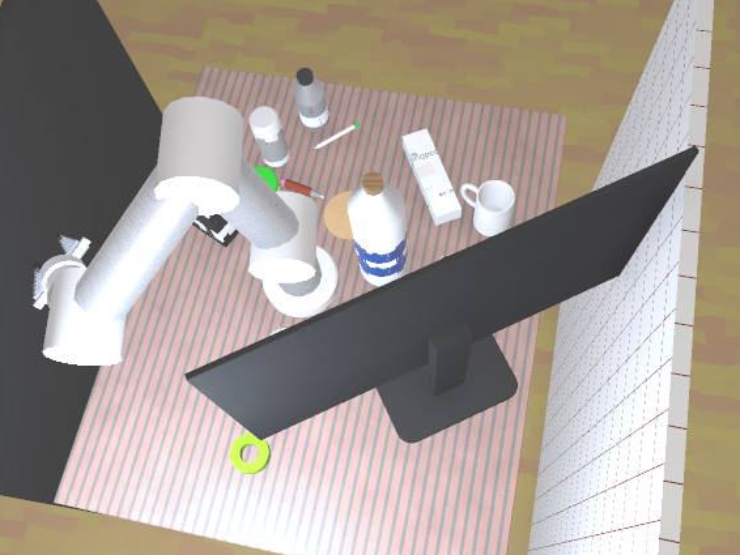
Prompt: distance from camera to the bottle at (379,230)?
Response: 1.14 m

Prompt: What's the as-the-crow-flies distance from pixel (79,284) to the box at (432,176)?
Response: 0.65 m

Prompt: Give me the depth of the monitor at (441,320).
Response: 0.99 m

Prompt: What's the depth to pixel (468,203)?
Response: 1.38 m

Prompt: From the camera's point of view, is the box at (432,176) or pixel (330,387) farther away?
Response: the box at (432,176)

